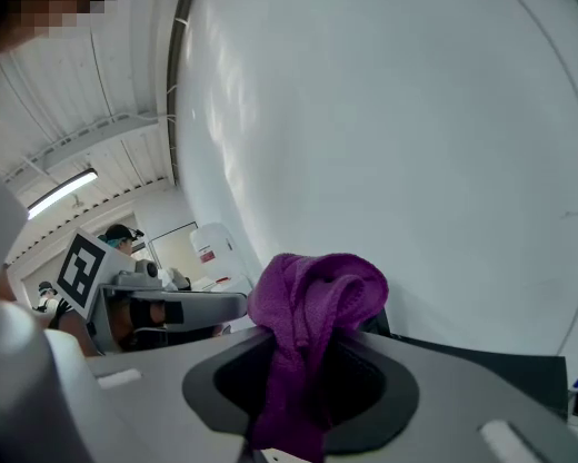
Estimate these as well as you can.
the camera and the cloth at 311,307 more than 0.2 meters apart? Format: JSON
Answer: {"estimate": false}
In this image, which is closer: pixel 240,210 or pixel 429,308? Format: JSON
Answer: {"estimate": "pixel 429,308"}
Of pixel 222,296 and pixel 223,267, which sits deeper in the scene? Format: JSON
Answer: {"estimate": "pixel 223,267"}
Tell me if pixel 419,247 is nearer to the camera than 0.53 meters. Format: JSON
Answer: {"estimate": true}
Camera-to-pixel 452,181 range (meters)? Format: JSON
Answer: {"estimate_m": 0.172}
What's the depth to pixel 288,341 (meters)? Format: JSON
Answer: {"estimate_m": 0.086}
